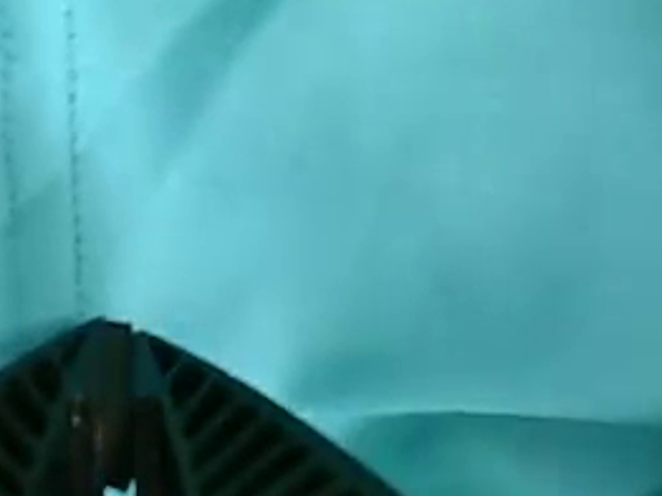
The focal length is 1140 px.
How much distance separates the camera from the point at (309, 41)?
approx. 13.0 centimeters
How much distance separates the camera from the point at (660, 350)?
approx. 15.1 centimeters
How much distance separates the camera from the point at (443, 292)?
approx. 14.4 centimeters
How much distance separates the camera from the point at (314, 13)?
approx. 12.8 centimeters
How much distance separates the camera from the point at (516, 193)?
approx. 14.1 centimeters
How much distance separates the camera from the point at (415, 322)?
approx. 14.5 centimeters
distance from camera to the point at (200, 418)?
approx. 11.0 centimeters
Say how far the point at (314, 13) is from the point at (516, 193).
approx. 3.3 centimeters
